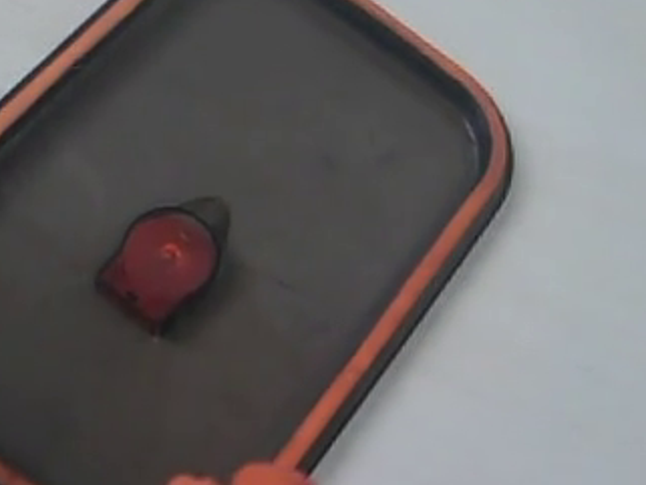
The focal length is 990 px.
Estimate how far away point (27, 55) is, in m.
0.358
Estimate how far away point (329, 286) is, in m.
0.344
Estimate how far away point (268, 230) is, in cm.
34.7
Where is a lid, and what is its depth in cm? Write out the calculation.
Pixel: (49, 204)
Edges: (6, 97), (359, 406)
Size in the image = sqrt((359 - 6)^2 + (406 - 97)^2) = 469 px
Physical size ≈ 15.8 cm
Depth = focal length * physical size / size in the image = 990 * 15.8 / 469 = 33.4 cm
